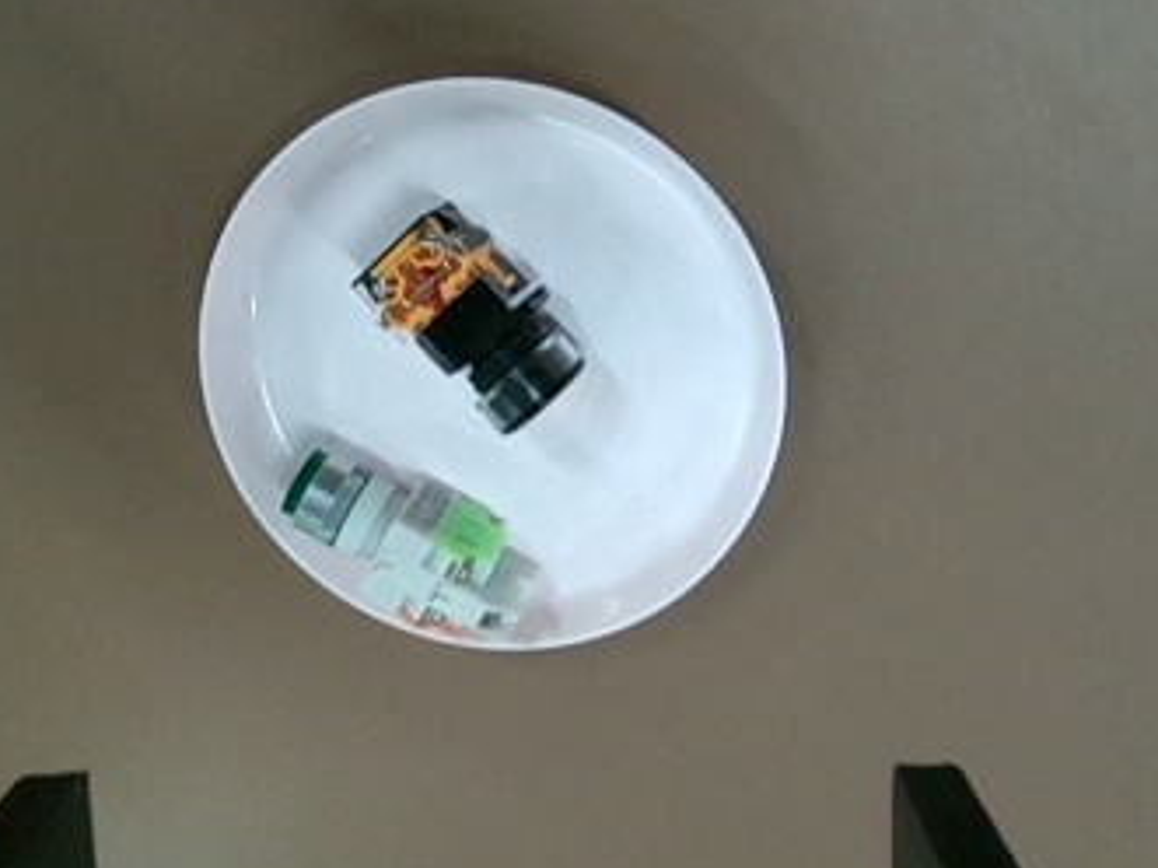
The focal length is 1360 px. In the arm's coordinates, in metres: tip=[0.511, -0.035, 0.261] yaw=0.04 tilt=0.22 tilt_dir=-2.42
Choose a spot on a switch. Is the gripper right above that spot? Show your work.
Switch: pixel (470, 313)
Going straight down, the gripper lands at: (683, 284)
Offset right in the picture ≈ -0.061 m
Offset up in the picture ≈ -0.006 m
Picture right, in the arm's axes = (cos(yaw), sin(yaw)) = (cos(0.04), sin(0.04)) = (0.999, 0.040)
Picture up, in the arm's axes = (-sin(yaw), cos(yaw)) = (-0.040, 0.999)
Move = offset right × picture right + offset up × picture up = -0.061 × (0.999, 0.040) + (-0.006) × (-0.040, 0.999) = (-0.061, -0.008) m
Target = tip + move = (0.511, -0.035) + (-0.061, -0.008) = (0.450, -0.043) m
Length of the move = √((-0.061)² + (-0.008)²) = 0.062 m
Lined up (within 0.02 m)? 0.062 ≥ 0.02, so no
